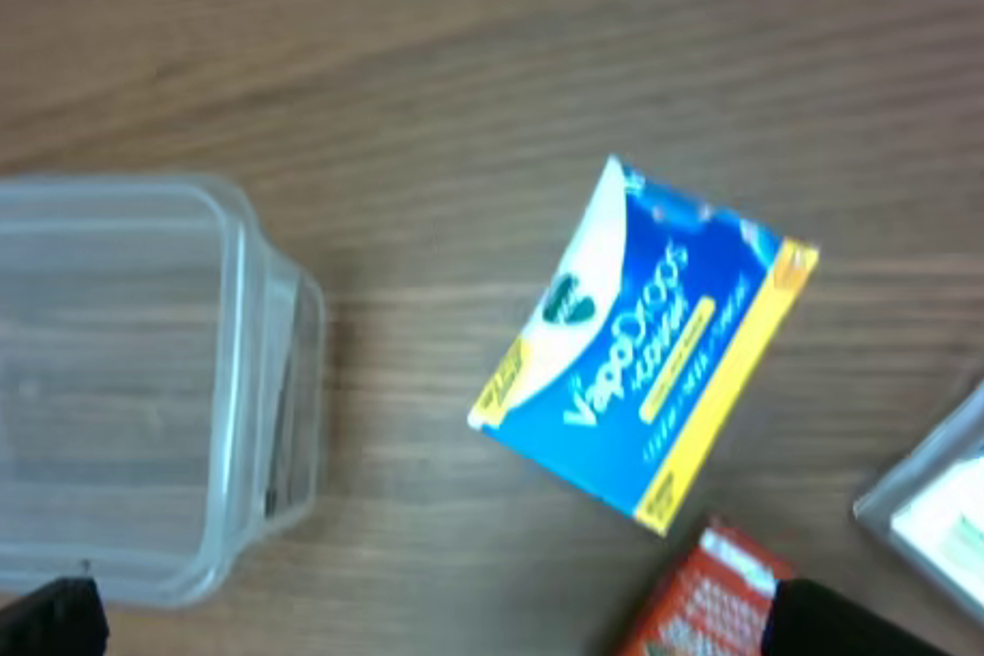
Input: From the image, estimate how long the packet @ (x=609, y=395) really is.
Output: Looks like 0.11m.
